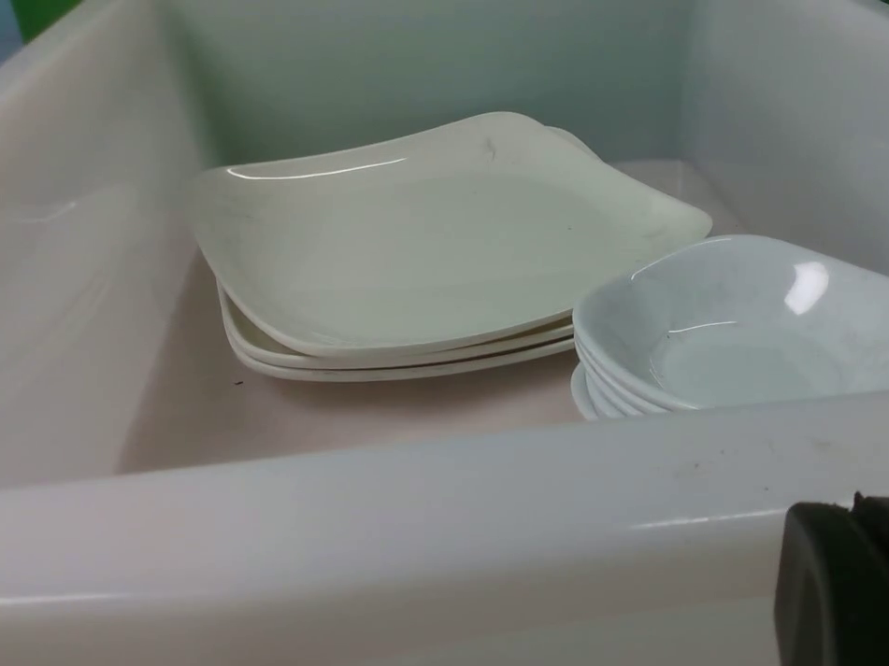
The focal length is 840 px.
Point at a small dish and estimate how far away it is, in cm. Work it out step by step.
Position in the image: (419, 244)
Opposite edges: (221, 282), (661, 192)
Size in the image = sqrt((661 - 221)^2 + (282 - 192)^2) = 449 px
True size: about 24.8 cm
Distance from the camera = focal length * true size / size in the image = 840 * 24.8 / 449 = 46.4 cm
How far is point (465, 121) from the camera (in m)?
0.564
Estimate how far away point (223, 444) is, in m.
0.367
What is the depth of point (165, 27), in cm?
49.1
